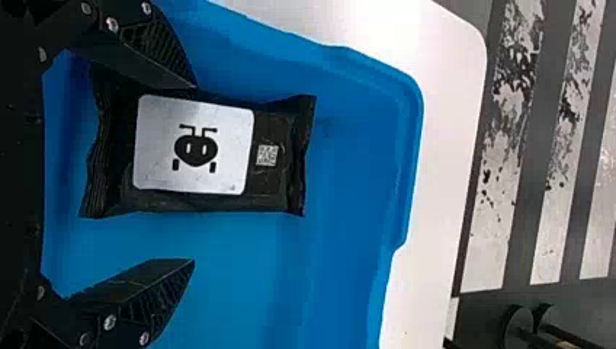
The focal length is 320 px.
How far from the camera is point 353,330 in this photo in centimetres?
23.2

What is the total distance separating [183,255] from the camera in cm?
21.9

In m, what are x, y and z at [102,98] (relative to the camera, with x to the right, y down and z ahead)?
(-0.112, -0.041, 0.170)

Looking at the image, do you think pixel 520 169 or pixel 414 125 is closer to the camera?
pixel 414 125

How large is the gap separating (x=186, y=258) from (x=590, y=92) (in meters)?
2.944

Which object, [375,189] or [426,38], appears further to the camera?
[426,38]

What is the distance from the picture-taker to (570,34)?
78.36 inches

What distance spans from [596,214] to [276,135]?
126.55 inches

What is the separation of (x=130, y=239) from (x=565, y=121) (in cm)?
263.0

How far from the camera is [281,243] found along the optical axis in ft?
0.849

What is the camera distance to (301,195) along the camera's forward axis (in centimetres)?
23.1

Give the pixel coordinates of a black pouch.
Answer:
(276, 181)

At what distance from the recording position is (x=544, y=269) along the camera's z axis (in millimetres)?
2100

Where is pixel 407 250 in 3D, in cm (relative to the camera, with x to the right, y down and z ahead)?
(10.6, 8.3, 33.6)

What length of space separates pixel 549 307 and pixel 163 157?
2788 mm

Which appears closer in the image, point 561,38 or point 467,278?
point 467,278

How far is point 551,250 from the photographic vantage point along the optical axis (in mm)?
2129

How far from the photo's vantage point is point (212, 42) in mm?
163
